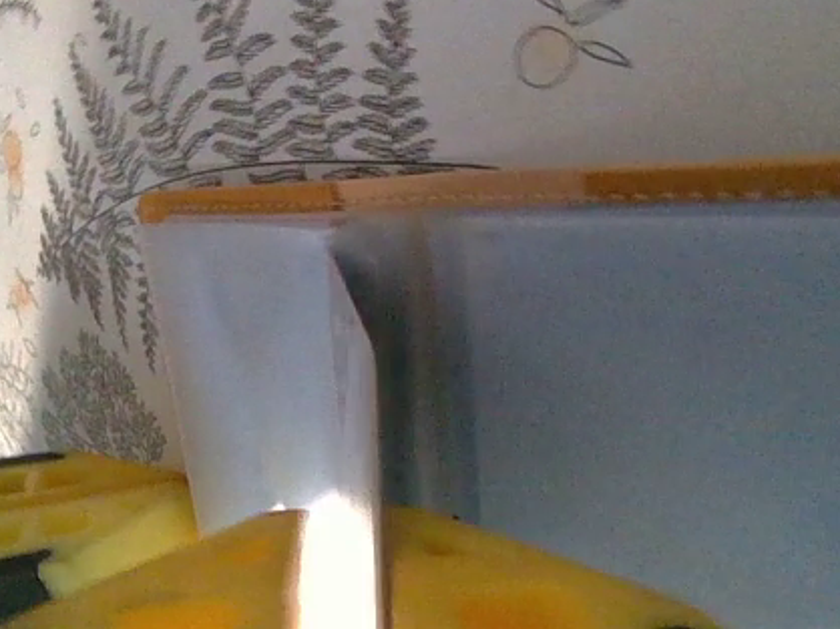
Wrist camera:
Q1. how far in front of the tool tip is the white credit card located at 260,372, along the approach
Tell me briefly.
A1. 4.7 centimeters or so.

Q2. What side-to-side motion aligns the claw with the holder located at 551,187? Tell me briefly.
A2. I'd say 2.6 centimeters right.

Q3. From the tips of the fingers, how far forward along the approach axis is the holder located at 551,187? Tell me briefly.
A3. Looks like 2.3 centimeters.

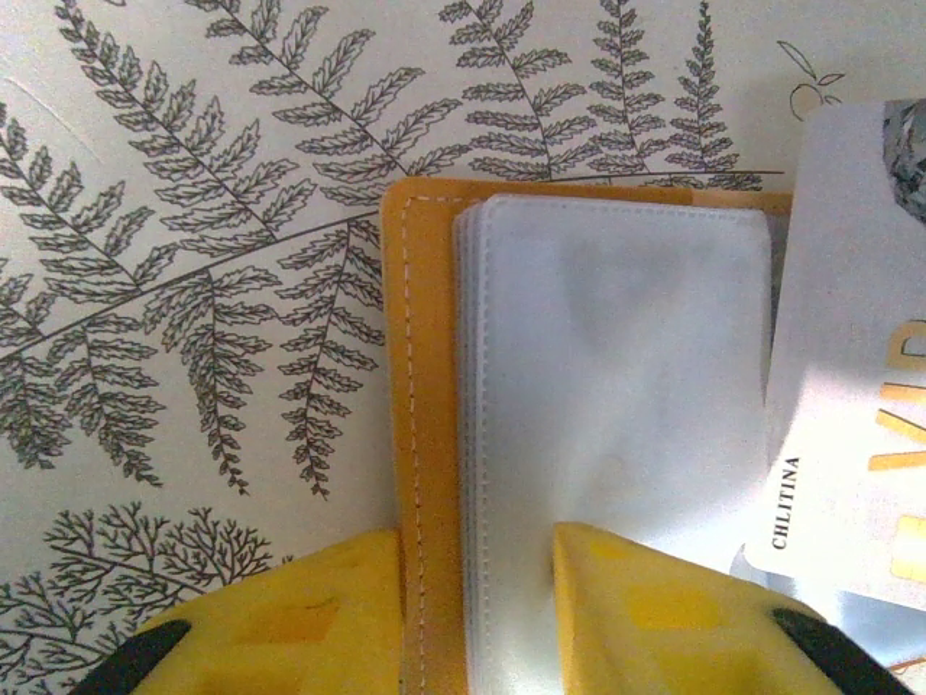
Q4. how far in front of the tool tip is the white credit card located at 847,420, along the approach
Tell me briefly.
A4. 1.3 centimeters or so.

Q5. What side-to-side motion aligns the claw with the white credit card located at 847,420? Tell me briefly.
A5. I'd say 6.5 centimeters right.

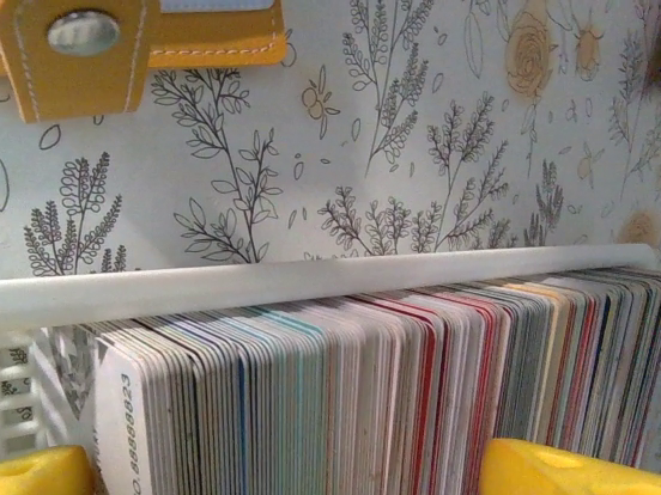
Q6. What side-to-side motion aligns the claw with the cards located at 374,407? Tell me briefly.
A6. I'd say 1.7 centimeters right.

